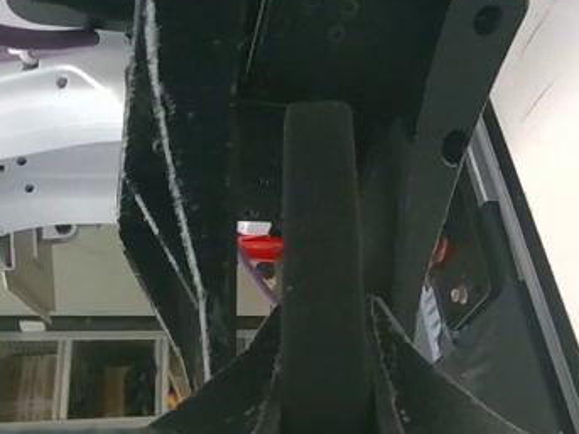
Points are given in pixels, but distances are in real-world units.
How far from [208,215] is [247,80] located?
4.2cm

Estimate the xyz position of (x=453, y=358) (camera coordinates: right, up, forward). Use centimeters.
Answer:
(12.3, -10.6, 48.3)

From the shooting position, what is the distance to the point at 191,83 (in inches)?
5.78

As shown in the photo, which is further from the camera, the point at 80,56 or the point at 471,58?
the point at 80,56

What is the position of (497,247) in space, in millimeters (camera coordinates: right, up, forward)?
(141, -21, 437)

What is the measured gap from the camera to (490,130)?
1.501 feet

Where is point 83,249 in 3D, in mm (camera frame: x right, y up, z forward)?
(-863, -136, 2843)

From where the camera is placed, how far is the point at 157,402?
2.77 meters

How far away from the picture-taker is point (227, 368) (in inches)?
3.93

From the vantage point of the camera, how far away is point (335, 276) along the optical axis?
0.09 meters

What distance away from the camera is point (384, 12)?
16.4cm

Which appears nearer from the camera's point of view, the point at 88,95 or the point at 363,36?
the point at 363,36

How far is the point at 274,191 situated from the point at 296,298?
0.374ft

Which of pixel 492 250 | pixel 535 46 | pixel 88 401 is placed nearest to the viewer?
pixel 535 46

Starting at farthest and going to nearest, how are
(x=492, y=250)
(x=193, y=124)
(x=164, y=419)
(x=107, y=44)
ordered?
(x=492, y=250), (x=107, y=44), (x=193, y=124), (x=164, y=419)

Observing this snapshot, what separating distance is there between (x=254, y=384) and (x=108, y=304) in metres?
2.80

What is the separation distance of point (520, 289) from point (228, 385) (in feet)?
1.17

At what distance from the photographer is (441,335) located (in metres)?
0.50

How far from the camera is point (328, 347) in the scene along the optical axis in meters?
0.09

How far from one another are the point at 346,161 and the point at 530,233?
1.078 ft

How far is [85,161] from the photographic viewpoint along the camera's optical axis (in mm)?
408

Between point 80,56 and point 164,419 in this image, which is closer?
point 164,419

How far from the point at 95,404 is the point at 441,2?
285.3 centimetres
